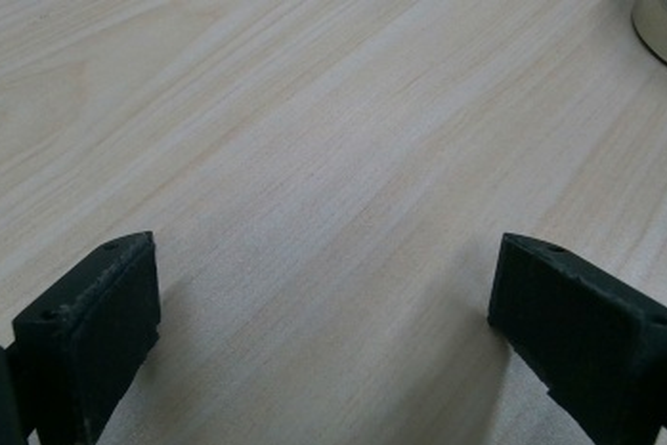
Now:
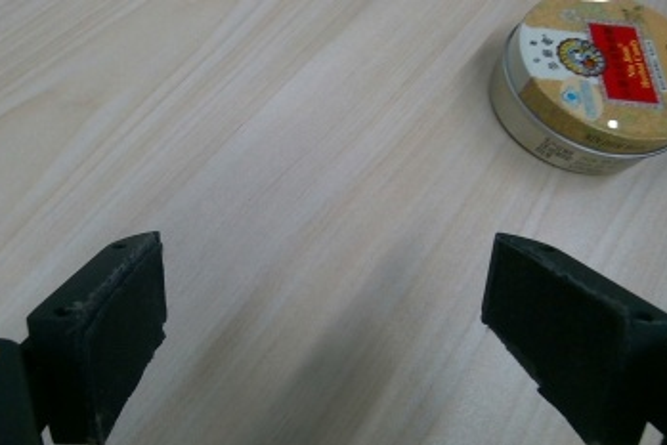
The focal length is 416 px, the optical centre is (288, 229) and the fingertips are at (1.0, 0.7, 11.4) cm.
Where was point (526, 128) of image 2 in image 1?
out of view
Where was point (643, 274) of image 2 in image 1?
out of view
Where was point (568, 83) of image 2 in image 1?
out of view
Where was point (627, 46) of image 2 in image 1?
out of view
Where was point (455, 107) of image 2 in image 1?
[595, 34]
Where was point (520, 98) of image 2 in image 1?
out of view
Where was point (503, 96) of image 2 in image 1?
[654, 18]
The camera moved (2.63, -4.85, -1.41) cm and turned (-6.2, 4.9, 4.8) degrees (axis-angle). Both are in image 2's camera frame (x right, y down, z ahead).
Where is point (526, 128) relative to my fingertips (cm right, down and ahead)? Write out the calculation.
Same point in image 1: out of view, so can't triangulate
Estimated depth ≈ 15.3 cm
Right of the camera = (x - centre x) * depth / focal length = (526 - 288) * 15.3 / 416 = 8.8 cm
Down from the camera = (y - centre y) * depth / focal length = (128 - 229) * 15.3 / 416 = -3.7 cm
Offset = (right, down, depth) - fingertips = (8.8, -3.7, 15.3) - (1.0, 0.7, 11.4) = (7.8, -4.4, 3.9) cm
Between the fingers? no
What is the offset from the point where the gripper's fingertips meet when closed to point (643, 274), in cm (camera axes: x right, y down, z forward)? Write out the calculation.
Same point in image 1: out of view, so can't triangulate
Estimated depth ≈ 14.5 cm
Right of the camera = (x - centre x) * depth / focal length = (643 - 288) * 14.5 / 416 = 12.4 cm
Down from the camera = (y - centre y) * depth / focal length = (274 - 229) * 14.5 / 416 = 1.6 cm
Offset = (right, down, depth) - fingertips = (12.4, 1.6, 14.5) - (1.0, 0.7, 11.4) = (11.4, 0.9, 3.1) cm
Between the fingers? no
